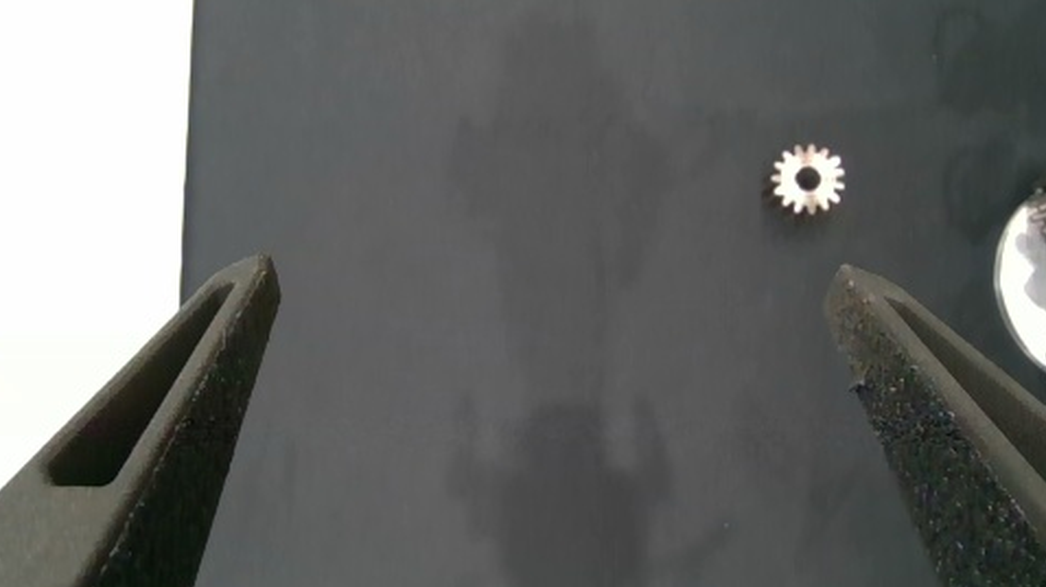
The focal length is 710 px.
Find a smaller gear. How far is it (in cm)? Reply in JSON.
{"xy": [808, 180], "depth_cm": 42.5}
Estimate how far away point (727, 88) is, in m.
0.450
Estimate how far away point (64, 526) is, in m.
0.070
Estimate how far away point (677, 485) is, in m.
0.428
